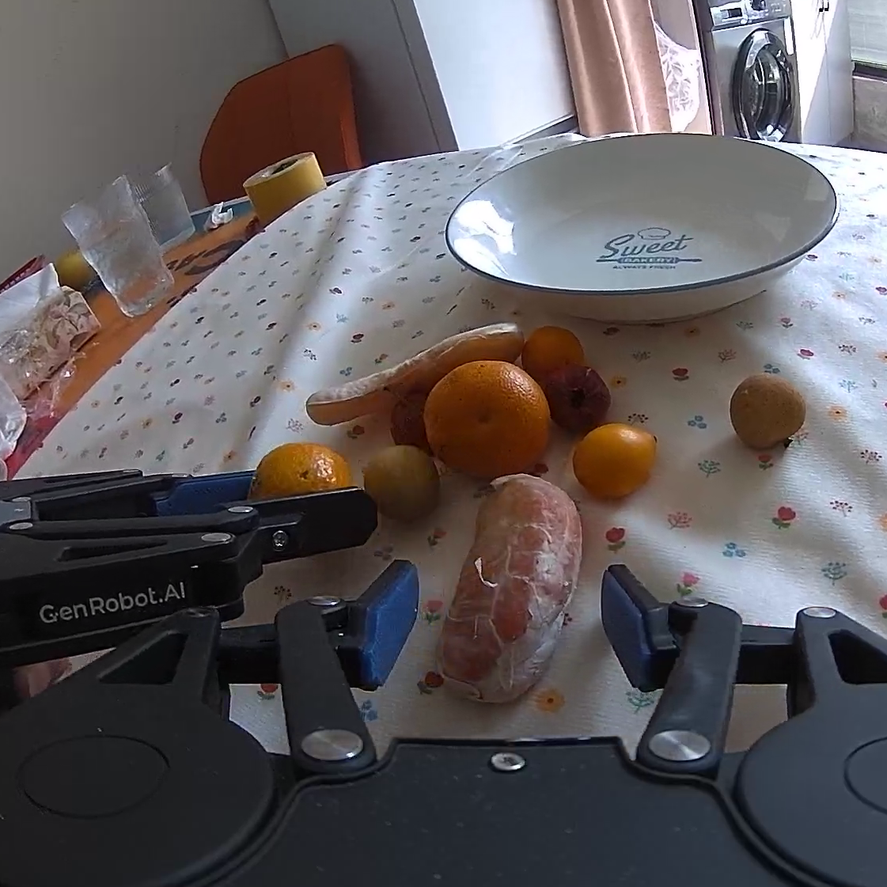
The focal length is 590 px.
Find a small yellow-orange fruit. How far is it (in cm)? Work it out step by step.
Position in the image: (615, 459)
Edges: (572, 462), (655, 462)
Size in the image = 655 - 572 = 83 px
Real size ≈ 2.8 cm
Depth = focal length * real size / size in the image = 590 * 2.8 / 83 = 19.9 cm
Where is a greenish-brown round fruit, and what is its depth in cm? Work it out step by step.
Position in the image: (401, 480)
Edges: (385, 448), (422, 518)
Size in the image = sqrt((422 - 385)^2 + (518 - 448)^2) = 79 px
Real size ≈ 2.8 cm
Depth = focal length * real size / size in the image = 590 * 2.8 / 79 = 20.9 cm
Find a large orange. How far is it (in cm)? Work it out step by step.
Position in the image: (488, 415)
Edges: (426, 434), (547, 404)
Size in the image = sqrt((547 - 426)^2 + (434 - 404)^2) = 125 px
Real size ≈ 4.3 cm
Depth = focal length * real size / size in the image = 590 * 4.3 / 125 = 20.3 cm
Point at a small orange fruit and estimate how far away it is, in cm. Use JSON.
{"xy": [551, 352], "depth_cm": 23.3}
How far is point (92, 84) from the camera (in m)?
0.860
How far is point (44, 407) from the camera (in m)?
0.382
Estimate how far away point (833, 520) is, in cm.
16.7
